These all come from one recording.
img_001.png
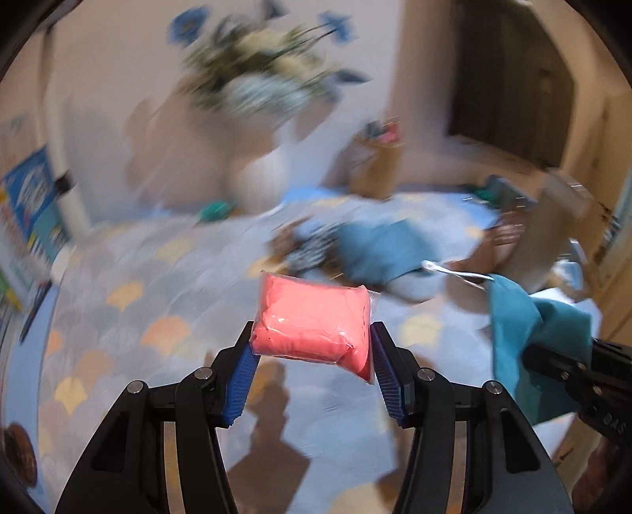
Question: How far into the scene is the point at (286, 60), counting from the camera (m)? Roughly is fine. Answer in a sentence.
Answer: Along the camera's viewing axis, the point at (286, 60) is 0.23 m out.

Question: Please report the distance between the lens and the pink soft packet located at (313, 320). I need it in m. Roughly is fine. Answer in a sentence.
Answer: The picture puts the pink soft packet located at (313, 320) at a depth of 0.09 m.

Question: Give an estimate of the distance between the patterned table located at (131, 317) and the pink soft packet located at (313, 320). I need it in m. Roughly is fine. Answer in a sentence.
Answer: Taking depth into account, the patterned table located at (131, 317) and the pink soft packet located at (313, 320) are 0.24 m apart.

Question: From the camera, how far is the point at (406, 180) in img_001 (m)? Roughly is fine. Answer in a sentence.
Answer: The distance between the lens and the point at (406, 180) in img_001 is 0.55 m.

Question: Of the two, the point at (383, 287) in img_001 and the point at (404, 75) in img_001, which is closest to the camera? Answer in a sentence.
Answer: The point at (383, 287) in img_001 and the point at (404, 75) in img_001 differ in depth, and the closer of them is the point at (383, 287) in img_001.

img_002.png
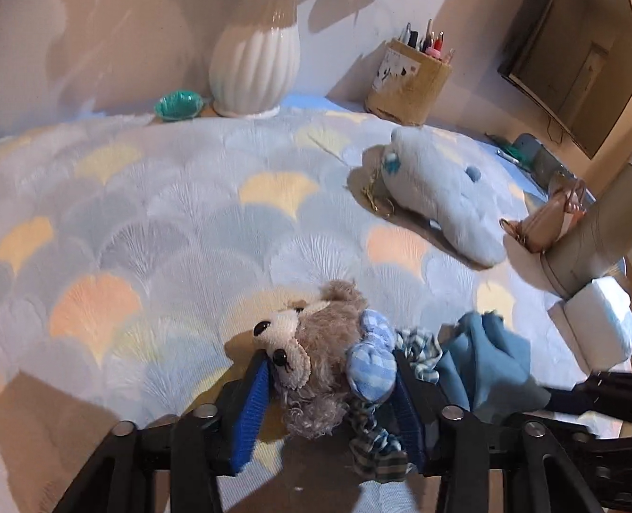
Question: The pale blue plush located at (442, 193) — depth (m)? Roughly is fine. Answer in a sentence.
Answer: The pale blue plush located at (442, 193) sits 0.19 m from the camera.

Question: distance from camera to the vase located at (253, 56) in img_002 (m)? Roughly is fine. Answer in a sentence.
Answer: The estimated depth of the vase located at (253, 56) in img_002 from the camera is 0.21 m.

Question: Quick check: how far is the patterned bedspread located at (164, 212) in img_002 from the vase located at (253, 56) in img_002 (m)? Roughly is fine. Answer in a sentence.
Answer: Taking depth into account, the patterned bedspread located at (164, 212) in img_002 and the vase located at (253, 56) in img_002 are 0.16 m apart.

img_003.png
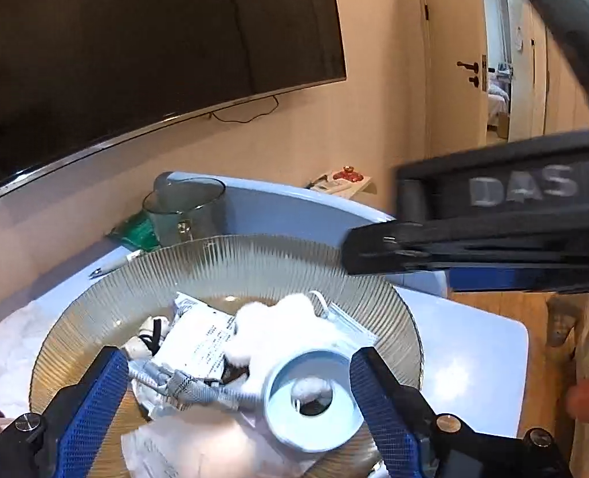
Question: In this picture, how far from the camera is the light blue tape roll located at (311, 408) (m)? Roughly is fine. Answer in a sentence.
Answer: The camera sees the light blue tape roll located at (311, 408) at a depth of 0.21 m.

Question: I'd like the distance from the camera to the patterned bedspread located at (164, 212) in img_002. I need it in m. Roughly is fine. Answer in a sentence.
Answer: The patterned bedspread located at (164, 212) in img_002 appears at a camera distance of 0.16 m.

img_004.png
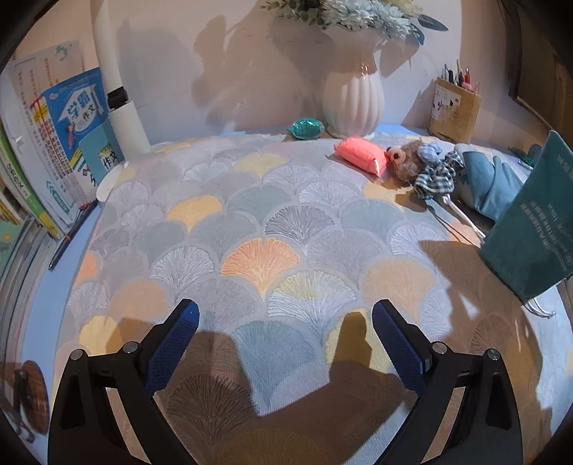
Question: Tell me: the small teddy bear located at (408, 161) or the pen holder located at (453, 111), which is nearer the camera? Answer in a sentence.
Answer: Of the small teddy bear located at (408, 161) and the pen holder located at (453, 111), the camera is closer to the small teddy bear.

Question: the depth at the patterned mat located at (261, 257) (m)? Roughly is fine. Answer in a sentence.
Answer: From the viewpoint of this photo, the patterned mat located at (261, 257) is 0.16 m away.

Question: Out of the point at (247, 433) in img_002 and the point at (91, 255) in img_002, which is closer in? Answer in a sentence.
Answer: The nearer to the camera, of the point at (247, 433) in img_002 and the point at (91, 255) in img_002, is the point at (247, 433) in img_002.

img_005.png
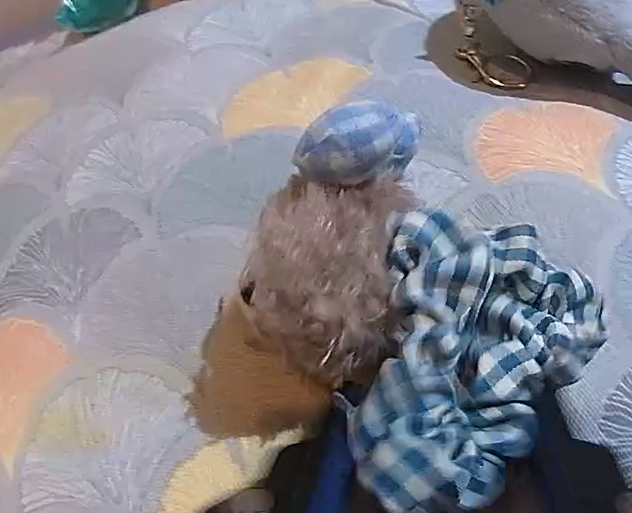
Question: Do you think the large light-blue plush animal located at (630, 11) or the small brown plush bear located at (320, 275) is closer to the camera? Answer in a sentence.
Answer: Depth-wise, of the large light-blue plush animal located at (630, 11) and the small brown plush bear located at (320, 275), the nearer is the small brown plush bear.

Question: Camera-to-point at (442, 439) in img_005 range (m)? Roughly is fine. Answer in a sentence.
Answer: The point at (442, 439) in img_005 has a depth from the camera of 0.10 m.

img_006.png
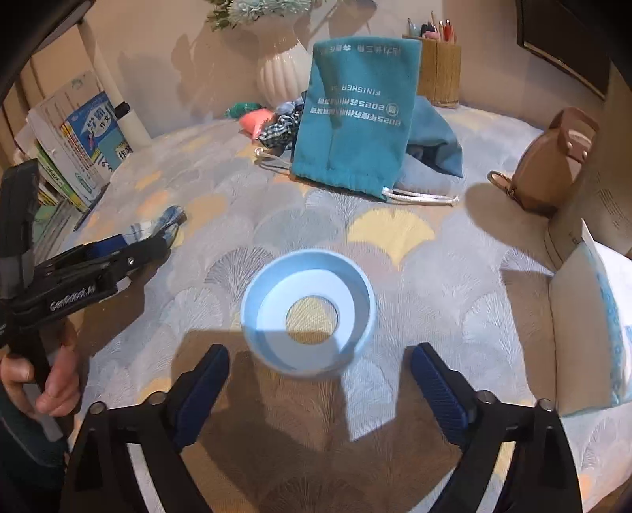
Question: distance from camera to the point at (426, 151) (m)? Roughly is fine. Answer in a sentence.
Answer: In camera coordinates, the point at (426, 151) has a depth of 0.17 m.

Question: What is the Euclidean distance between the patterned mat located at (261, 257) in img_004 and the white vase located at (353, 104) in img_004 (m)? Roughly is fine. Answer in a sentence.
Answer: The white vase located at (353, 104) in img_004 lies at a distance from the patterned mat located at (261, 257) in img_004 of about 0.23 m.

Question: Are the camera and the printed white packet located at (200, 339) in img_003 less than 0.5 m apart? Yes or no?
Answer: yes

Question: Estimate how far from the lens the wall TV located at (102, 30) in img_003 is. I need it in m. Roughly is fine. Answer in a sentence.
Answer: The camera is separated from the wall TV located at (102, 30) in img_003 by 0.32 m.

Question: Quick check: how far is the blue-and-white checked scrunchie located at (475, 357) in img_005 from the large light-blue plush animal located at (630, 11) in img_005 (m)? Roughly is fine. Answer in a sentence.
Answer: The distance separating the blue-and-white checked scrunchie located at (475, 357) in img_005 and the large light-blue plush animal located at (630, 11) in img_005 is roughly 0.14 m.

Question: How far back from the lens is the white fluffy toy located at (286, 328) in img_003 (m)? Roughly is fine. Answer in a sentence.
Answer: The camera is separated from the white fluffy toy located at (286, 328) in img_003 by 0.24 m.

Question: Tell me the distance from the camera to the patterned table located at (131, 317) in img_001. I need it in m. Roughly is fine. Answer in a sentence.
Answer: The patterned table located at (131, 317) in img_001 has a depth from the camera of 0.21 m.

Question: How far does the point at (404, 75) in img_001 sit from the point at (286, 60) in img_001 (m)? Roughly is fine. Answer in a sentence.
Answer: The straight-line distance between the point at (286, 60) in img_001 and the point at (404, 75) in img_001 is 0.28 m.

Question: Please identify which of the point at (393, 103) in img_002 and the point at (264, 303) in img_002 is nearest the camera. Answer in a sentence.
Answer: Out of the point at (393, 103) in img_002 and the point at (264, 303) in img_002, closest to the camera is the point at (264, 303) in img_002.

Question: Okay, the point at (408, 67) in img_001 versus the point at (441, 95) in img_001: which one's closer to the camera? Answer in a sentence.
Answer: Of the point at (408, 67) in img_001 and the point at (441, 95) in img_001, nearest the camera position is the point at (408, 67) in img_001.

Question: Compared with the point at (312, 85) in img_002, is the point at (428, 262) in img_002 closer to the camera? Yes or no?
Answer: yes

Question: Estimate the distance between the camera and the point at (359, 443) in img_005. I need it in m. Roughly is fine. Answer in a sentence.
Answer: The distance from the camera to the point at (359, 443) in img_005 is 0.10 m.

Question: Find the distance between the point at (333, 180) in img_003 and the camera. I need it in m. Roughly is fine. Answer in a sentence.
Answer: From the look of it, the point at (333, 180) in img_003 is 1.10 m from the camera.

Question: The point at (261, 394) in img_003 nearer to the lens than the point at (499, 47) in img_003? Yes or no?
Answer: yes

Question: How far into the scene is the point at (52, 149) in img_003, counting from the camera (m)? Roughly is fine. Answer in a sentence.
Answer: Along the camera's viewing axis, the point at (52, 149) in img_003 is 0.31 m out.

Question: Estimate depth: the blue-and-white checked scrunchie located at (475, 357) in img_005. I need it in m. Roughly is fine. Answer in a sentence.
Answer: Seen from the camera, the blue-and-white checked scrunchie located at (475, 357) in img_005 lies at a depth of 0.10 m.

